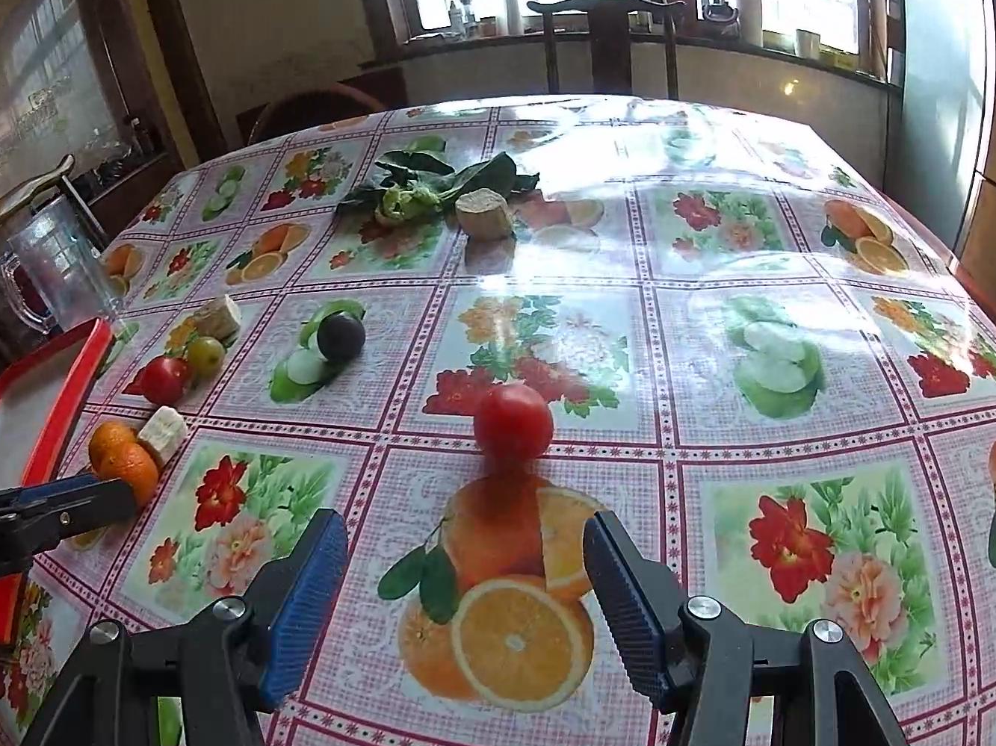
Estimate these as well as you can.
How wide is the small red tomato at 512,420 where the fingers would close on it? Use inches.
about 1.2in
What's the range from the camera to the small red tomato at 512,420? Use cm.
about 16.9cm
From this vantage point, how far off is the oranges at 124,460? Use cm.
about 18.7cm
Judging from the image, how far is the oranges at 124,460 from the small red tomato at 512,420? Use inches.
about 7.6in
